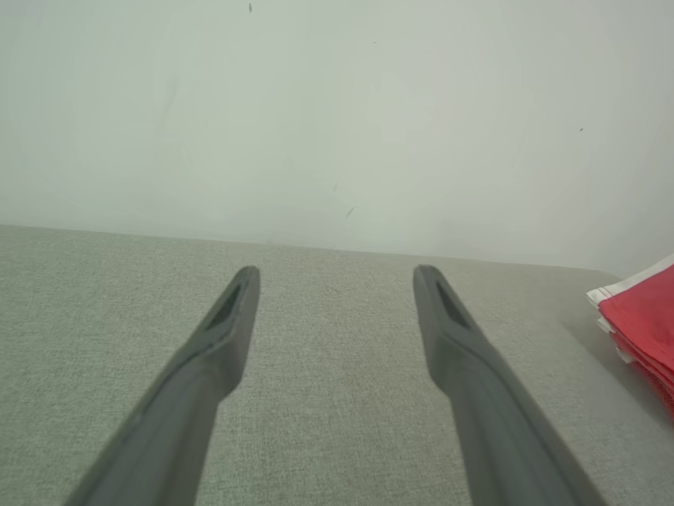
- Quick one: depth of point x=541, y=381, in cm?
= 30.2
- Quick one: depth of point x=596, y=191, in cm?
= 73.0
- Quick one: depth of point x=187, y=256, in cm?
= 36.1
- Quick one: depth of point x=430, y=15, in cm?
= 51.7
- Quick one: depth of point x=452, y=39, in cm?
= 53.8
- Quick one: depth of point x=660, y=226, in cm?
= 81.5
